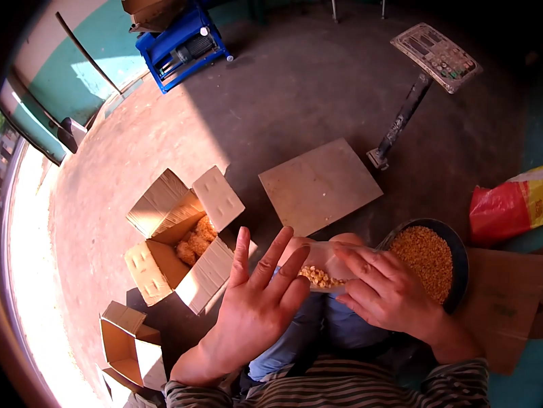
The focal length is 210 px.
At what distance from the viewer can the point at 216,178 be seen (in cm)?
73.1

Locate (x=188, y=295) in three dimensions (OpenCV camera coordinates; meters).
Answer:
(-0.285, 0.299, 0.613)

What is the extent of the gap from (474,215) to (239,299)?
1.22m

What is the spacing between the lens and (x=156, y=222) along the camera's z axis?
27.79 inches

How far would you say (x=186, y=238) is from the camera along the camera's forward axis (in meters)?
0.92

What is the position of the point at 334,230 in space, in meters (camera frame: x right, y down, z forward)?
(0.259, 0.110, 0.838)

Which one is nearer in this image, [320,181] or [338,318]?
[338,318]

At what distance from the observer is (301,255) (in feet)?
0.76

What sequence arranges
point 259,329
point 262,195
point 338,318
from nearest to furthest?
point 259,329
point 338,318
point 262,195

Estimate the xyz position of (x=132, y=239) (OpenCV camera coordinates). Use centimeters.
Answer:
(-81.1, 20.7, 100.4)

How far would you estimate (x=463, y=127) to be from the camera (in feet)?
3.00

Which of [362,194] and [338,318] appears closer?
[338,318]

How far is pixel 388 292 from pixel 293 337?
0.823 ft

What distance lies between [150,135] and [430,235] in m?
1.60

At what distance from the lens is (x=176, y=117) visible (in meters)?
1.22

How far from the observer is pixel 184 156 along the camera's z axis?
3.590 ft

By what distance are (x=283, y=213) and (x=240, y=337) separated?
62.5 cm

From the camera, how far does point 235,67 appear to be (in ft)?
4.45

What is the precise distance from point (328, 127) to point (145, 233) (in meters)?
0.98

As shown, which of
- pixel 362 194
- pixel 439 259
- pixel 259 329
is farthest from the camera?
pixel 362 194

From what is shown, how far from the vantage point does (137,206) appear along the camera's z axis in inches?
26.17

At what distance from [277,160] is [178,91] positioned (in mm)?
1094

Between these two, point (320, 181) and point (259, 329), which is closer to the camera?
point (259, 329)
